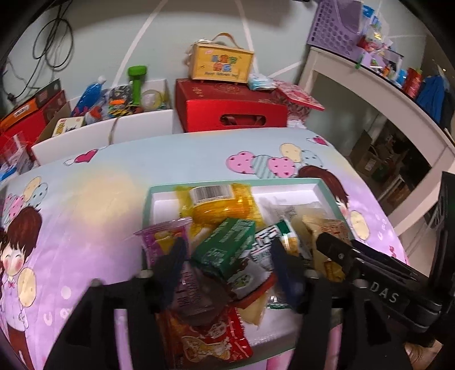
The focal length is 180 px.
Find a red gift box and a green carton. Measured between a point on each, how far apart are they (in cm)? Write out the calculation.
Red gift box: pixel (227, 108), depth: about 43.0 cm
Green carton: pixel (227, 242), depth: about 16.6 cm
Offset in the image plane: about 28.1 cm
Depth offset = 43.0 - 16.6 = 26.4 cm
Distance = sqrt(offset in the image plane^2 + depth offset^2) = sqrt(28.1^2 + 26.4^2) = 38.6 cm
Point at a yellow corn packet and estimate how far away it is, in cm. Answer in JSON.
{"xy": [219, 207], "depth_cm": 20.0}
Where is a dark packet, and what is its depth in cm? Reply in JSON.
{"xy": [196, 290], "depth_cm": 14.7}
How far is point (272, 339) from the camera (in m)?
0.146
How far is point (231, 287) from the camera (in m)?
0.139
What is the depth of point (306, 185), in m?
0.296
